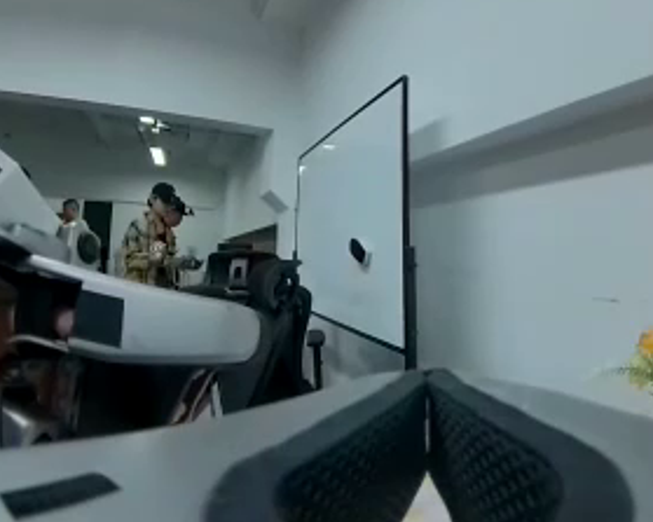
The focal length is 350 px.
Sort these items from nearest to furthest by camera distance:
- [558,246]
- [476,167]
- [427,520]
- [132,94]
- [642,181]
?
[427,520] < [642,181] < [558,246] < [476,167] < [132,94]

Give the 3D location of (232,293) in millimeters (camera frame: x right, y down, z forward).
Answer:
(-351, 125, 1365)

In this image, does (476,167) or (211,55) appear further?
(211,55)

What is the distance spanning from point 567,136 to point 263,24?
2.970 meters

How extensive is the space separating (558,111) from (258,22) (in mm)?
2971

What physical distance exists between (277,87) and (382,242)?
2.257m

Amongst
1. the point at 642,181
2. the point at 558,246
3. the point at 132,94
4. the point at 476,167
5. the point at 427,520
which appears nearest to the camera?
the point at 427,520

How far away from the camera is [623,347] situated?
68.7 cm

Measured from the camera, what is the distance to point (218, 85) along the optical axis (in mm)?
2737

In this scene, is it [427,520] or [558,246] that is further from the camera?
[558,246]

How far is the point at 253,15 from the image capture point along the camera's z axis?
2.780 meters

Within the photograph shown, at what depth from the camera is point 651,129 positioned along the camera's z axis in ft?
1.875

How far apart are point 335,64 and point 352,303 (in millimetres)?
1739

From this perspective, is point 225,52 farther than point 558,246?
Yes

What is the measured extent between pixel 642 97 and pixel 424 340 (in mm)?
1257

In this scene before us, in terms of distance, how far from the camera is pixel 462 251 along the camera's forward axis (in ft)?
4.203

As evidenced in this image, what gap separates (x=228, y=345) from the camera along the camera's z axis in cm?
15.3

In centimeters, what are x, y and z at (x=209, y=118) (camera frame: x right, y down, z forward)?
(-97.8, -110.2, 272.8)

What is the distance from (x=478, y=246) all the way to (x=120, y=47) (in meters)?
3.028

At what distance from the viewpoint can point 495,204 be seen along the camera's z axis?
1.108 m

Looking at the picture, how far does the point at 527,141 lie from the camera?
95.6 cm

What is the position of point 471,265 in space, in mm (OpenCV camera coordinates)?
(531, 28, 1233)

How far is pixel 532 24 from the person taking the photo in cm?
78.1
